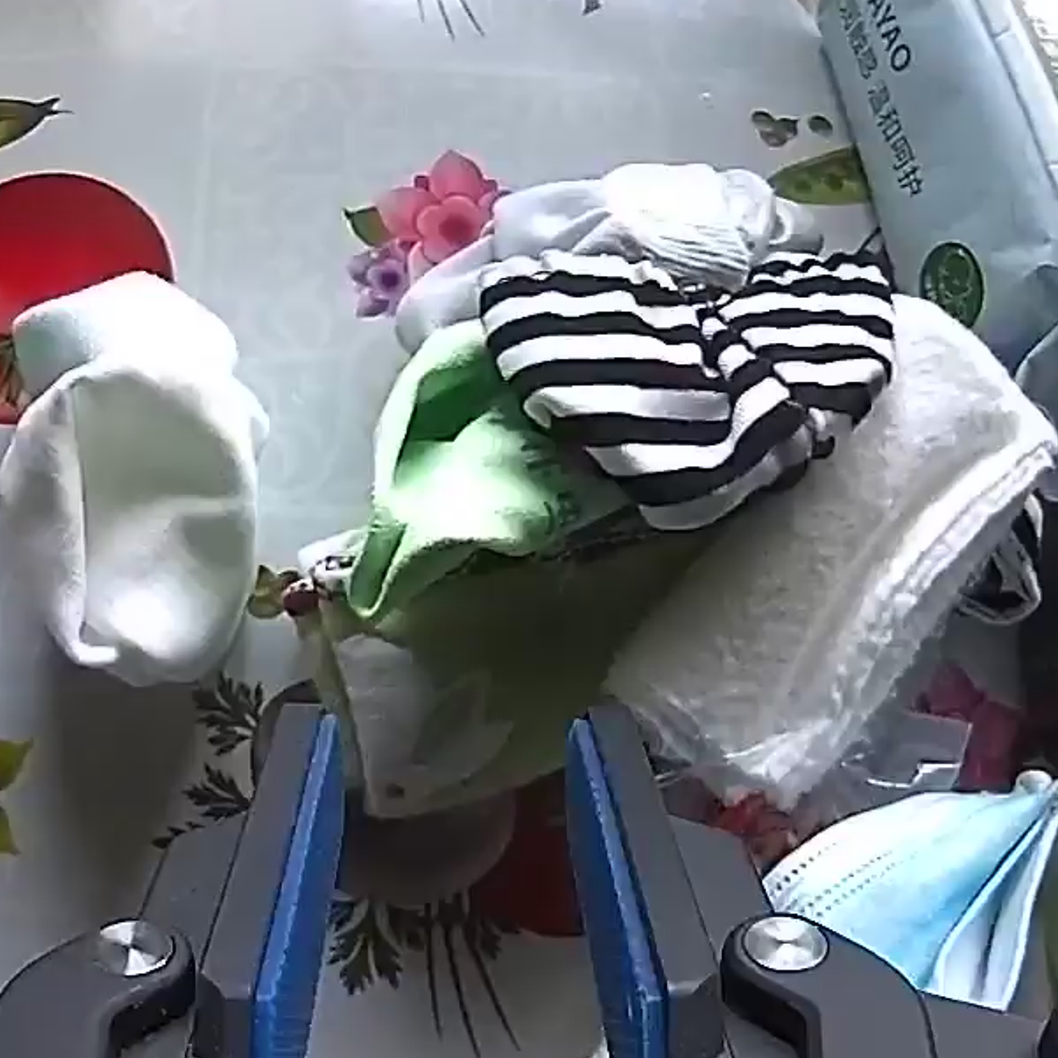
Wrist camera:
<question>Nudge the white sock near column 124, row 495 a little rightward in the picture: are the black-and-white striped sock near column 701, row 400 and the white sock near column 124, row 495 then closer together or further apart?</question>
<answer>Closer together.</answer>
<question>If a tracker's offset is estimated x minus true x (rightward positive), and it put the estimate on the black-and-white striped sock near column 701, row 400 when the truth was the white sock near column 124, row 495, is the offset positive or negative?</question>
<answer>Positive.</answer>
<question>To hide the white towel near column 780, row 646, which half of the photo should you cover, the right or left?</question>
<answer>Right.</answer>
